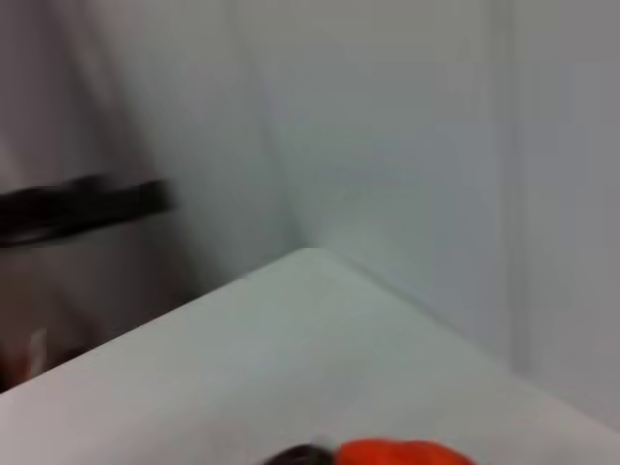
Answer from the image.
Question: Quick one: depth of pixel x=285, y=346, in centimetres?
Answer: 66.4 cm

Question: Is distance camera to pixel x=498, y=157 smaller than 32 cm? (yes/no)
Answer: no

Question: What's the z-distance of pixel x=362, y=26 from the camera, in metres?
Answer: 0.525 m

